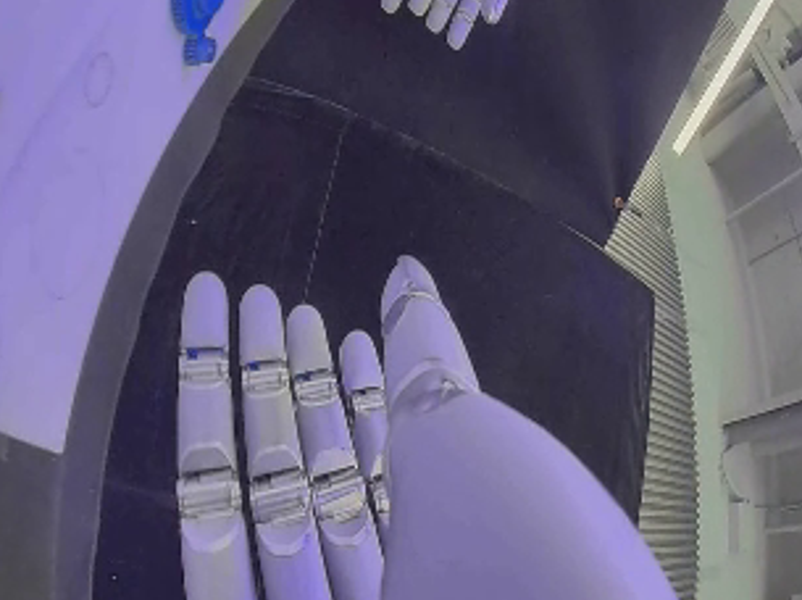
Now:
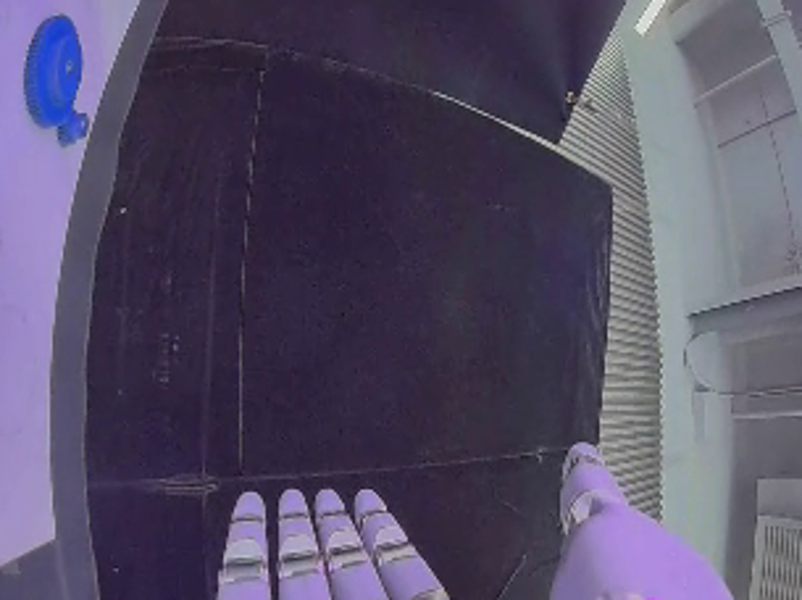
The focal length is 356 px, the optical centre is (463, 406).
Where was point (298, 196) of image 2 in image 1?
[364, 252]
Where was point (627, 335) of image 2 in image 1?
[665, 441]
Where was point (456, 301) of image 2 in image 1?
[506, 383]
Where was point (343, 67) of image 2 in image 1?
[414, 143]
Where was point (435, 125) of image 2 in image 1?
[495, 212]
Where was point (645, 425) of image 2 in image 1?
[682, 533]
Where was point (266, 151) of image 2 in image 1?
[338, 203]
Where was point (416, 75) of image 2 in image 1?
[480, 163]
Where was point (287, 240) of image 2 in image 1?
[349, 291]
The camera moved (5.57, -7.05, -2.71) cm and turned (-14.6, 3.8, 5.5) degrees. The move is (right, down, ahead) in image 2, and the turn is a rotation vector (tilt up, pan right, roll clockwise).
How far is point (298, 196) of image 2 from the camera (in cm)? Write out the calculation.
Match in image 1: (364, 252)
Lens distortion: too large to triangulate
Depth by eye ≈ 70.1 cm
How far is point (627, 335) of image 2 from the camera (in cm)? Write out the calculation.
Match in image 1: (665, 441)
Lens distortion: too large to triangulate
Depth by eye ≈ 143.1 cm
